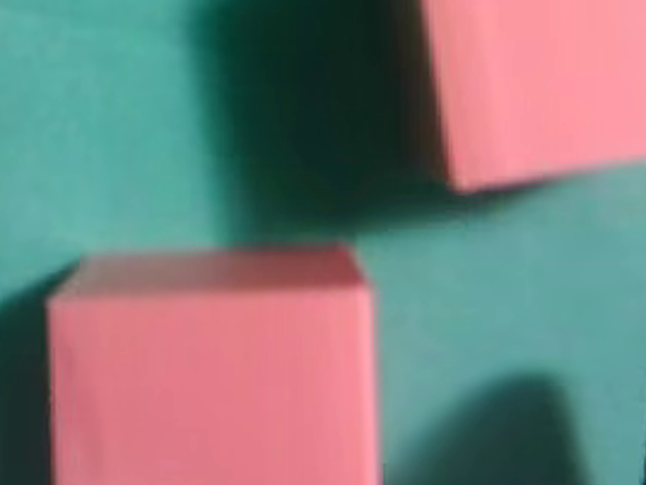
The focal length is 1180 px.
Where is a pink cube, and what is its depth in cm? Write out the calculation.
Position in the image: (215, 404)
Edges: (53, 442), (373, 430)
Apparent size = sqrt((373 - 53)**2 + (442 - 430)**2) = 320 px
Physical size ~ 2.9 cm
Depth = focal length * physical size / apparent size = 1180 * 2.9 / 320 = 10.7 cm
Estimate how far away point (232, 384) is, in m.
0.108
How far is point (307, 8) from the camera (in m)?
0.138
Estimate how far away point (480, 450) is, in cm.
13.9
